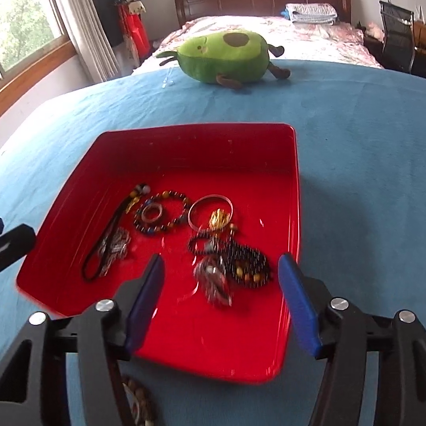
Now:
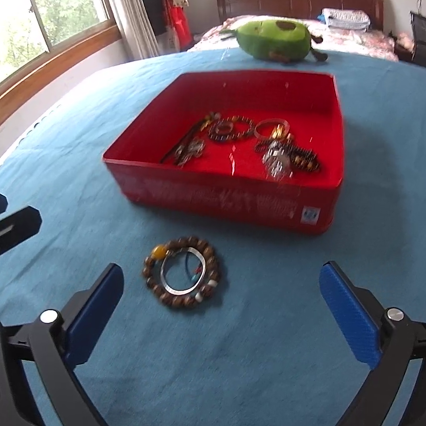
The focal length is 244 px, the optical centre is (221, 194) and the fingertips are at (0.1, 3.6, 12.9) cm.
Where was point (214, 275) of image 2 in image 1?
[149, 416]
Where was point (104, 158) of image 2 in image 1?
[17, 284]
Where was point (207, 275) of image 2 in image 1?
[143, 415]
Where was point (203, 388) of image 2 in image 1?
out of view
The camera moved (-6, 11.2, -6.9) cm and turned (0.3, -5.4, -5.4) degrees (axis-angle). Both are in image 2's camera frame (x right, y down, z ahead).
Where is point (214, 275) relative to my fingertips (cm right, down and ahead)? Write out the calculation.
Match in image 1: (149, 416)
Lens distortion: too large to triangulate
Depth: about 20.4 cm
Right of the camera: about -0.6 cm
Down from the camera: about 7.0 cm
Offset = (right, down, depth) - fingertips = (-0.6, 7.0, 20.4) - (0.1, 3.6, 12.9) = (-0.7, 3.4, 7.5) cm
Would the fingertips close on that exact spot? no
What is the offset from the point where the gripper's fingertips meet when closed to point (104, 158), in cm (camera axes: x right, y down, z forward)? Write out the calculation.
Match in image 1: (17, 284)
Lens distortion: too large to triangulate
Depth: about 25.7 cm
Right of the camera: about -13.4 cm
Down from the camera: about -4.2 cm
Offset = (right, down, depth) - fingertips = (-13.4, -4.2, 25.7) - (0.1, 3.6, 12.9) = (-13.5, -7.8, 12.8) cm
Would the fingertips close on that exact spot? no
